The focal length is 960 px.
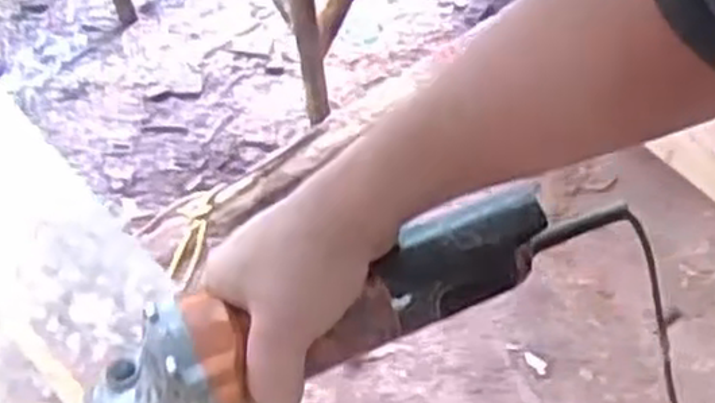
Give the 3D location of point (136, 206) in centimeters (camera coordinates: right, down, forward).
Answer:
(-45.1, 1.2, 199.1)

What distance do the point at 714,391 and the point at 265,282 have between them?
1115 millimetres

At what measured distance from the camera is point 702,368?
143.1cm

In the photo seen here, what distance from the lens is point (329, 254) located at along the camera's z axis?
46.7 centimetres

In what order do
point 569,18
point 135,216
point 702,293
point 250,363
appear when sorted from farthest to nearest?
point 135,216 > point 702,293 > point 250,363 > point 569,18

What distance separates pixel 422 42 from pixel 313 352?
1773mm

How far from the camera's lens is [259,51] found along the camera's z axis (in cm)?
223.1

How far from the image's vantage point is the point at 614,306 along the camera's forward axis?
1538mm

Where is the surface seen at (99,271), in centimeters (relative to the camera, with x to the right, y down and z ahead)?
(-20.9, 5.7, 78.6)

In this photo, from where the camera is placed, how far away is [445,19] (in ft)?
7.383

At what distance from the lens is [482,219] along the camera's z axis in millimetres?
533

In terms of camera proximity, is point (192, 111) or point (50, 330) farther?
point (192, 111)

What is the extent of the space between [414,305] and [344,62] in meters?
1.742

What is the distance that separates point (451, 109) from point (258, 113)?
172.5 centimetres

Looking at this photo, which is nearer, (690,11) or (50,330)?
(690,11)

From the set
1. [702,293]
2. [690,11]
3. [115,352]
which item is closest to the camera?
[690,11]

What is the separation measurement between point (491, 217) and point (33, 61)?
1967 mm

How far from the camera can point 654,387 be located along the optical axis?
1.381 metres

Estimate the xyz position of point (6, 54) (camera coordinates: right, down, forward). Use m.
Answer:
(-0.822, -0.343, 2.304)

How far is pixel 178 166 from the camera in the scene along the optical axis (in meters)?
2.046

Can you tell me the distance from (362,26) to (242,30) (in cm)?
28.6

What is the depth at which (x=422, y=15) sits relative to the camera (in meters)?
2.262
